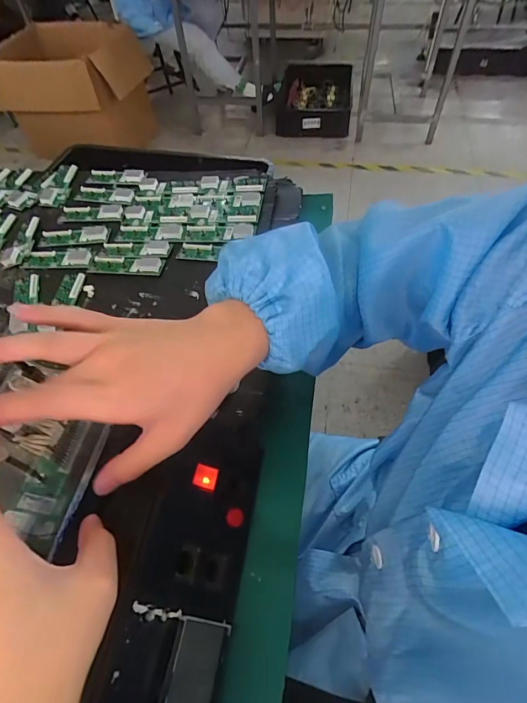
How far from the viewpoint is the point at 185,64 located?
217.2cm

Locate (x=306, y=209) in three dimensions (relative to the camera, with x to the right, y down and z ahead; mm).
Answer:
(63, -207, 569)

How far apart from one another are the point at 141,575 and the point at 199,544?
2.00 inches

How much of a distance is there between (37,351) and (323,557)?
1.346 feet

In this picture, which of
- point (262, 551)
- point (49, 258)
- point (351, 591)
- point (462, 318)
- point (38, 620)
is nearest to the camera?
point (38, 620)

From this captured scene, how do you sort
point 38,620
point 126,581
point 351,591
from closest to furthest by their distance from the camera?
1. point 38,620
2. point 126,581
3. point 351,591

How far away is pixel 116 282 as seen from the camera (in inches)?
20.04

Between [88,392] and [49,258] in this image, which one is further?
[49,258]

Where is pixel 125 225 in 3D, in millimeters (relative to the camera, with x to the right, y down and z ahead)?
(-203, -185, 574)

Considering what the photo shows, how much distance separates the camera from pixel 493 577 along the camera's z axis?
0.168 meters

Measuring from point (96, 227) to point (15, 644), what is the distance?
52.6 centimetres

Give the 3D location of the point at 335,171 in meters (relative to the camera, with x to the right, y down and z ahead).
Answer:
(0.360, -0.907, 1.965)

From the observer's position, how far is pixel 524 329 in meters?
0.247

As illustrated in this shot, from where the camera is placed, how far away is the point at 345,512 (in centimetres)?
51.8

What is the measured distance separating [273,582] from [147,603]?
0.112 metres

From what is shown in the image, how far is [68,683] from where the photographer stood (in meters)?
0.160

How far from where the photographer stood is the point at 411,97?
2372 mm

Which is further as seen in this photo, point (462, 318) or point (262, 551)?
point (262, 551)

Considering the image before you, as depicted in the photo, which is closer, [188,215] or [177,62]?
[188,215]

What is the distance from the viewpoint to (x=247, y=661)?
289mm

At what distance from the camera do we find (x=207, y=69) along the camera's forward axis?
2111 mm

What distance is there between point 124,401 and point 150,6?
256.2 centimetres

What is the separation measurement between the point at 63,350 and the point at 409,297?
0.894 ft
